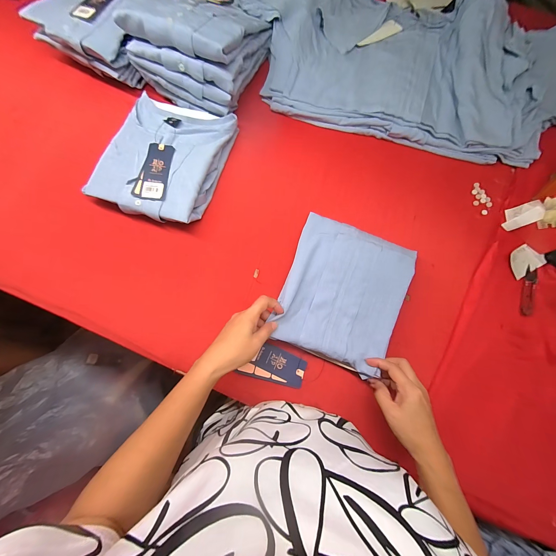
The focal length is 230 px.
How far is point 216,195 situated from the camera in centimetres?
48.7

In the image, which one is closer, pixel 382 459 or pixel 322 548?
pixel 322 548

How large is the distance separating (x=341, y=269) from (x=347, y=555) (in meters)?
0.332

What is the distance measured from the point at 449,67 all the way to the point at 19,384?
1524mm

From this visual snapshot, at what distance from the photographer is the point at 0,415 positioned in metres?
0.713

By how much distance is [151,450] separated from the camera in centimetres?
26.8

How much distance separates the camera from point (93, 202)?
1.532 ft

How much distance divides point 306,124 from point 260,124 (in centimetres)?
10.5

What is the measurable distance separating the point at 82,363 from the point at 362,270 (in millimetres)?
1061

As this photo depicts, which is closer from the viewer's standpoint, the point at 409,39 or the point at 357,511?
the point at 357,511

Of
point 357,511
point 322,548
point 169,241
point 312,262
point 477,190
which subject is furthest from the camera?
point 477,190

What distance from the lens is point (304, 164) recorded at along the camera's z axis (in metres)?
0.511

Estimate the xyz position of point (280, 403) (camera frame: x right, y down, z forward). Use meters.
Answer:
(0.003, 0.171, 0.319)

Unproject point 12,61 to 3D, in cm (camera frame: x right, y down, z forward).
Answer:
(-63.8, -51.9, 56.0)

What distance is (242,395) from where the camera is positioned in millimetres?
406

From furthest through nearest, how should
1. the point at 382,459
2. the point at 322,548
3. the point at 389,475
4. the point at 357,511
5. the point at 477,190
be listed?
the point at 477,190 > the point at 382,459 > the point at 389,475 > the point at 357,511 > the point at 322,548

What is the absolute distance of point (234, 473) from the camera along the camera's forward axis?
0.630ft

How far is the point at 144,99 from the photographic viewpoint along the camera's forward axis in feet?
1.657

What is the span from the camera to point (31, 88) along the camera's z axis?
0.552 meters

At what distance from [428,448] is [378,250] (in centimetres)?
29.1

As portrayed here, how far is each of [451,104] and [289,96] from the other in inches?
14.11

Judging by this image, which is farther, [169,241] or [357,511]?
[169,241]

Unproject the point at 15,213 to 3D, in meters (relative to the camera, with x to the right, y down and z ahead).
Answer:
(-0.504, -0.124, 0.450)
